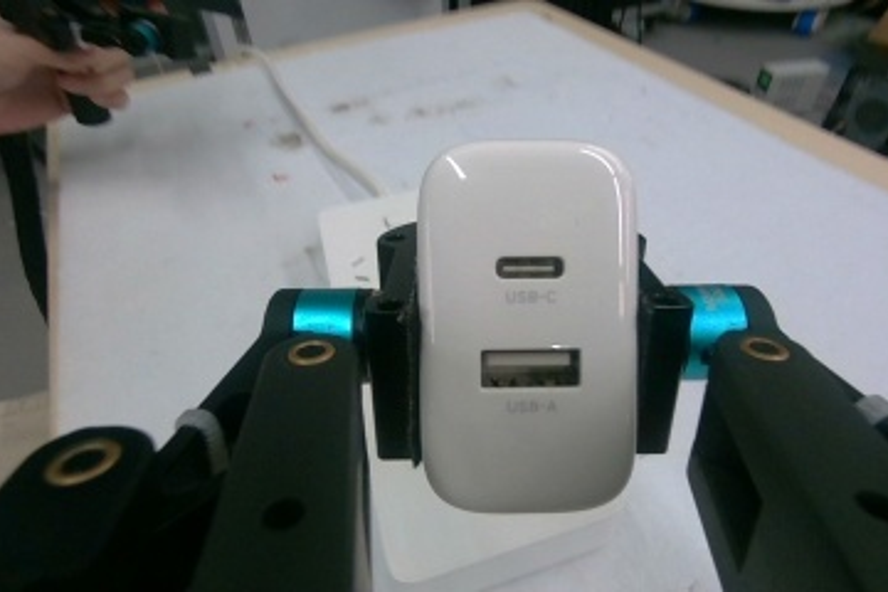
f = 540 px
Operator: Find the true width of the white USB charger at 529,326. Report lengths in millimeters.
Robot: Roughly 35 mm
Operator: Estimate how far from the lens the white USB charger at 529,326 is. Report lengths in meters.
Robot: Roughly 0.088 m
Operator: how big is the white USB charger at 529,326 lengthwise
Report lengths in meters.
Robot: Roughly 0.062 m
